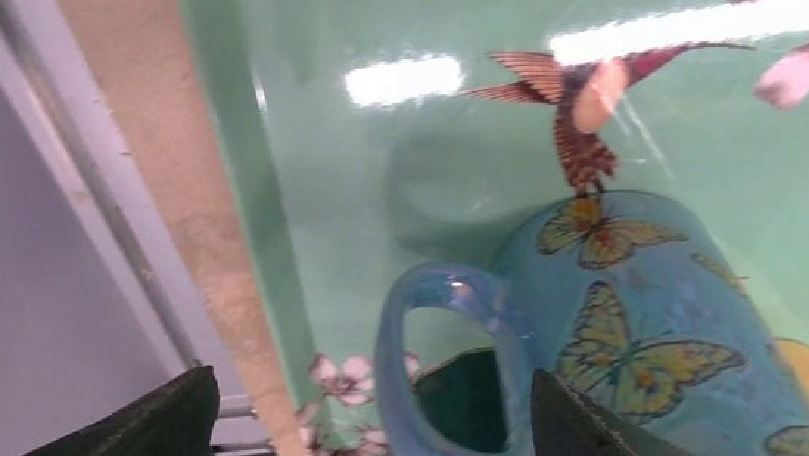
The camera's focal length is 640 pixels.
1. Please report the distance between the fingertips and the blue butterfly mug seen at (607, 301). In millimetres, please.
74 millimetres
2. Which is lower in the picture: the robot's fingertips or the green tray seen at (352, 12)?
the robot's fingertips
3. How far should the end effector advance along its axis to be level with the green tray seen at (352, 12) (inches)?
3.7 inches
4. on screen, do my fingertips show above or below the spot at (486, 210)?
below
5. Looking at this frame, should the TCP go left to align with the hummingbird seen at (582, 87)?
no
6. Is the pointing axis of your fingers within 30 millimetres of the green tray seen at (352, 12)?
no
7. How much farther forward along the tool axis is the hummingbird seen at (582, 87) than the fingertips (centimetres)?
9.0 centimetres
